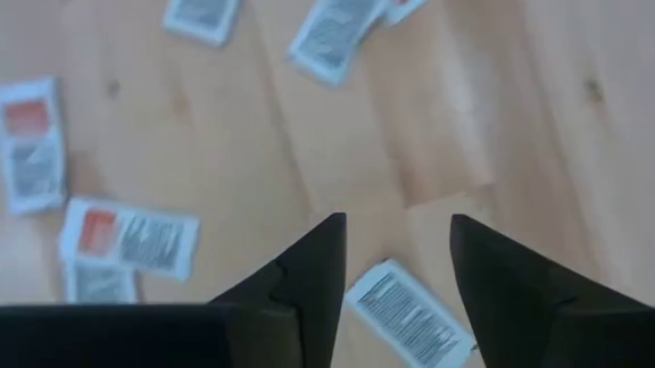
Input: Is the white packet inside 20 centimeters of the manipulator's finger tips? Write 1 for yes and 0 for no.
Output: 1
